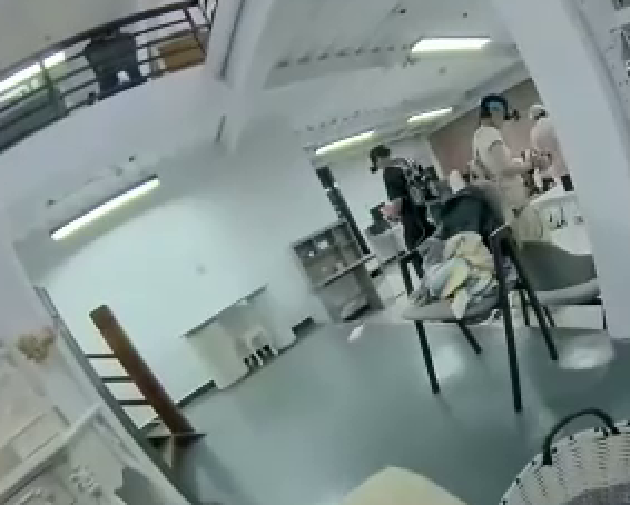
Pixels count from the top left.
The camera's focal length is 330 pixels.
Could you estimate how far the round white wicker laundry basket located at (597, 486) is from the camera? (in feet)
1.2ft
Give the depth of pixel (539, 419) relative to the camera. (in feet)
2.9ft
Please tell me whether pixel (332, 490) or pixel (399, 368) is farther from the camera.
pixel (399, 368)
